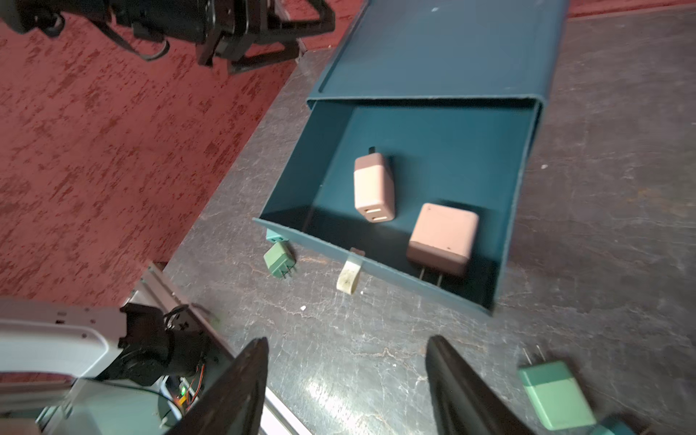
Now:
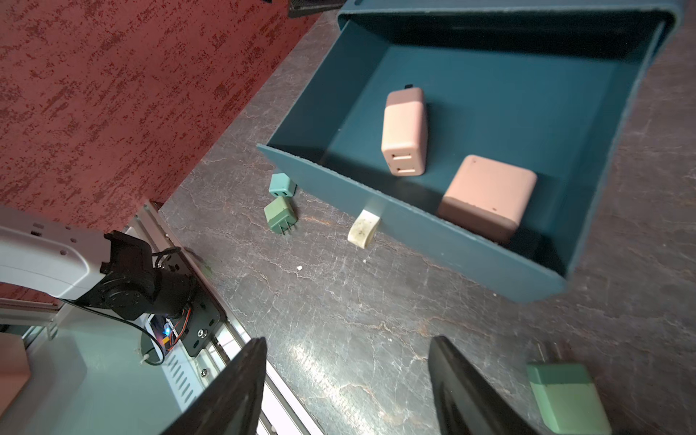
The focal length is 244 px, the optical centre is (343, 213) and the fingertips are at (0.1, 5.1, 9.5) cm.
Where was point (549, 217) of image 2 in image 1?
[496, 243]
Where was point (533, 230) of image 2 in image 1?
[485, 257]
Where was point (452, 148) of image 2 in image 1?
[415, 194]
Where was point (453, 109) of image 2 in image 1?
[412, 159]
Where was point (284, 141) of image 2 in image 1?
[275, 208]
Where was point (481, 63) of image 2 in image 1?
[430, 118]
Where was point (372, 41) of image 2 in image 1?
[338, 110]
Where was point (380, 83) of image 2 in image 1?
[349, 143]
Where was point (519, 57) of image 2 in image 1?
[458, 111]
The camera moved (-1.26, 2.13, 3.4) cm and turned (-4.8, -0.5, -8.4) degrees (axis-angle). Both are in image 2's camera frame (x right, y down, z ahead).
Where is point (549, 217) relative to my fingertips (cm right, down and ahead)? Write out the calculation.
Match in image 1: (496, 243)
Lens distortion: small
Without the rotation = (496, 243) rotated by (4.8, 0.5, 8.4) degrees = (493, 245)
Shift in x = 493 - 549 = -56 px
Pixels from centre = 493 - 343 = 150 px
Depth = (focal length · move right - pixels from centre · move ahead) / shift = (244 · (-1.26) - 150 · 3.4) / (-56) = (-307.44 - 510) / (-56) = -817.44 / (-56) = 14.6 cm
Right of the camera = (x - centre x) · depth / focal length = (549 - 343) · 14.6 / 244 = 12.3 cm
Down from the camera = (y - centre y) · depth / focal length = (217 - 213) · 14.6 / 244 = 0.2 cm
From the fingertips = (right, down, depth) - fingertips = (12.3, 0.2, 14.6) - (0.1, 5.1, 9.5) = (12.2, -4.9, 5.1) cm
Between the fingers? no
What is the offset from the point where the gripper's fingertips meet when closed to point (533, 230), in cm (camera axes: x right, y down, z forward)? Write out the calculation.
Match in image 1: (485, 257)
Lens distortion: small
Without the rotation = (485, 257) rotated by (4.8, 0.5, 8.4) degrees = (479, 257)
Shift in x = 479 - 533 = -54 px
Pixels from centre = 479 - 343 = 136 px
Depth = (focal length · move right - pixels from centre · move ahead) / shift = (244 · (-1.26) - 136 · 3.4) / (-54) = (-307.44 - 462.4) / (-54) = -769.84 / (-54) = 14.3 cm
Right of the camera = (x - centre x) · depth / focal length = (533 - 343) · 14.3 / 244 = 11.1 cm
Down from the camera = (y - centre y) · depth / focal length = (230 - 213) · 14.3 / 244 = 1.0 cm
From the fingertips = (right, down, depth) - fingertips = (11.1, 1.0, 14.3) - (0.1, 5.1, 9.5) = (11.0, -4.1, 4.8) cm
Between the fingers? no
